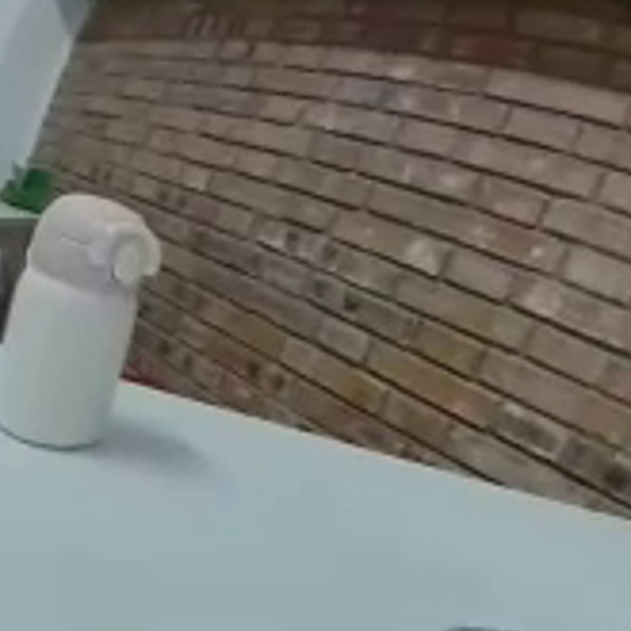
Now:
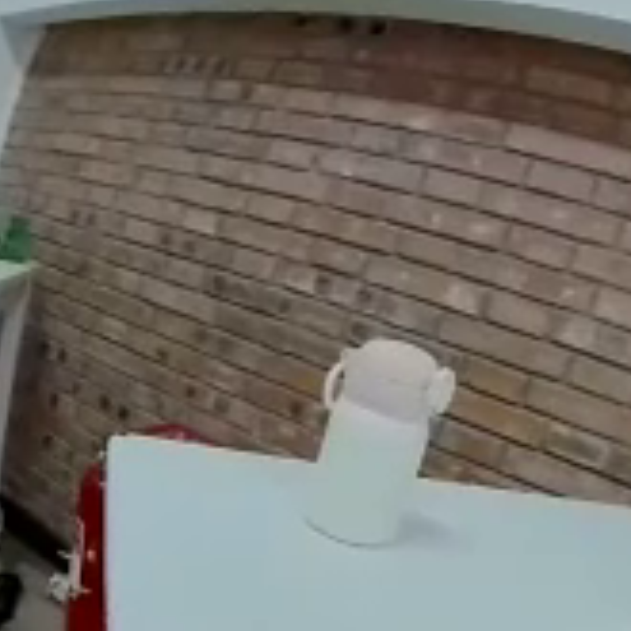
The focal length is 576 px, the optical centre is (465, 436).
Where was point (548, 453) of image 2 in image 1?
[498, 436]
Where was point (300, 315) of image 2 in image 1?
[268, 272]
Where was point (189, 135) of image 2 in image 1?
[197, 94]
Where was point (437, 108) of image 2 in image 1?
[422, 58]
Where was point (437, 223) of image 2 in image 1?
[408, 176]
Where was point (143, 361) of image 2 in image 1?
hidden
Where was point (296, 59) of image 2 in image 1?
[297, 16]
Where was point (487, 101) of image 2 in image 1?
[473, 48]
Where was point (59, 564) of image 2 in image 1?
hidden
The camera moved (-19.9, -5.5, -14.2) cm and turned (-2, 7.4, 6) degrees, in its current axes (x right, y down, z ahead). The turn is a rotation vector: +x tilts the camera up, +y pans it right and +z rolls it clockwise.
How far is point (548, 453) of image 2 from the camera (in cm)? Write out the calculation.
Same point in image 1: (498, 436)
Lens distortion: small
Without the rotation = (498, 436) rotated by (2, -7.4, -6) degrees = (422, 416)
Parallax in x = 422 - 548 = -126 px
Pixels from centre = 422 - 465 = -43 px
Depth = (focal length * move right - pixels from centre * move ahead) / parallax = (576 * (-19.9) - (-43) * (-14.2)) / (-126) = (-11462.4 - 610.6) / (-126) = -12073 / (-126) = 95.8 cm
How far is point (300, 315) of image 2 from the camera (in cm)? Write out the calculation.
Same point in image 1: (268, 272)
Lens distortion: too large to triangulate
Depth by eye ~ 108.3 cm
